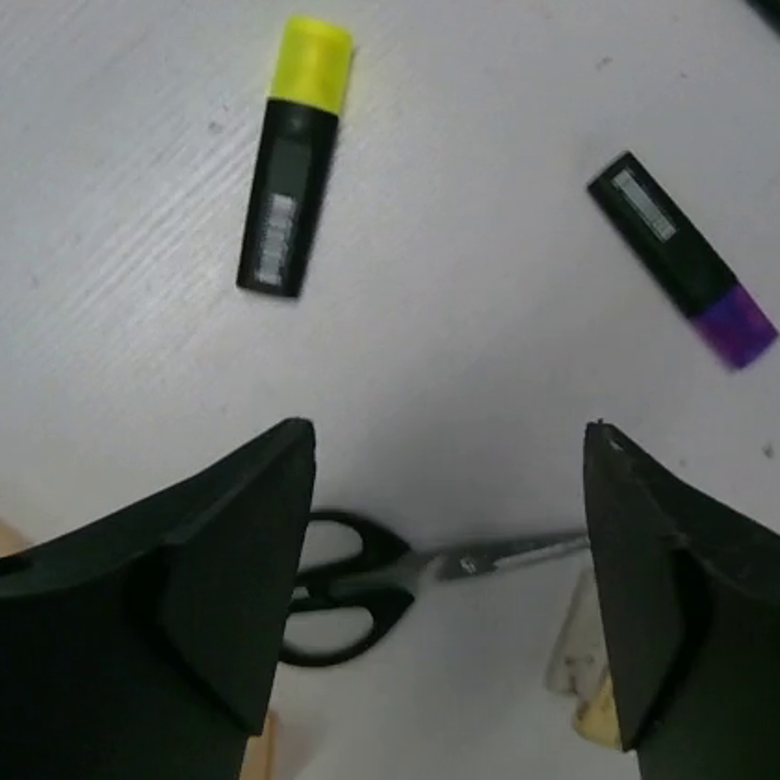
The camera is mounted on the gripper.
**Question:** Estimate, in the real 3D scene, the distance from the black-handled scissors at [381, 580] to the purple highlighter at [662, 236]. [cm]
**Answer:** Around 18.3 centimetres, point to point.

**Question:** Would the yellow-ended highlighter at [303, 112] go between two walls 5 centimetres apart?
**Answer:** yes

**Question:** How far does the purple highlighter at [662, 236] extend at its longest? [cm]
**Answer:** It's about 10.4 centimetres long.

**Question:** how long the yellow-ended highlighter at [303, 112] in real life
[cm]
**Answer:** Around 10.4 centimetres, longest side.

